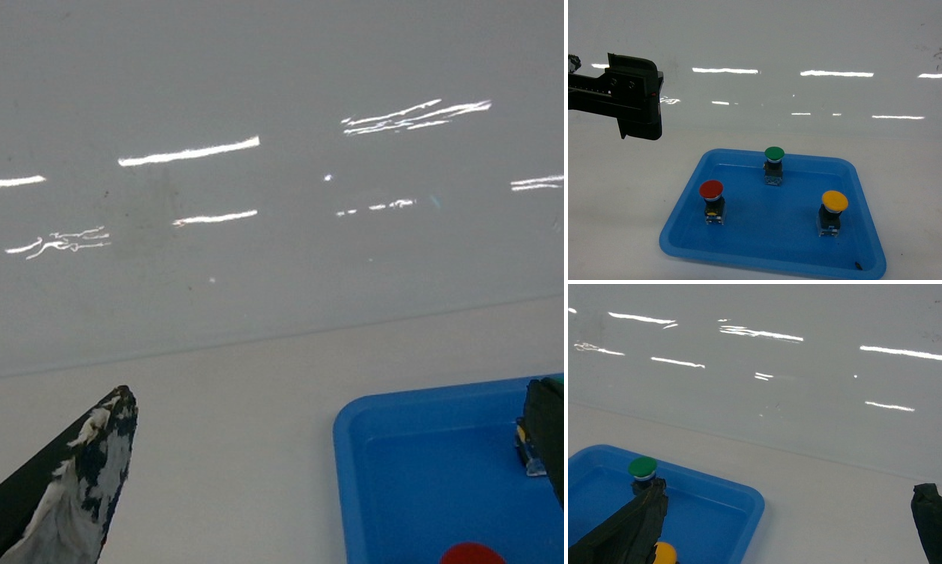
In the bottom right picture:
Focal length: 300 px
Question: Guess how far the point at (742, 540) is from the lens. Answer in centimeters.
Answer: ~36.1 centimeters

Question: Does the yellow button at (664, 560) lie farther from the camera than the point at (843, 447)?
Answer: no

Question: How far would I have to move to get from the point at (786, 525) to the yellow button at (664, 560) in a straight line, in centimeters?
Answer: ~18.4 centimeters

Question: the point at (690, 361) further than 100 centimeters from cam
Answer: no

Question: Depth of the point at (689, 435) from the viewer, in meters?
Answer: ~0.600 meters

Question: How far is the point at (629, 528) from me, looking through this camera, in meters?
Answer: ~0.079 meters

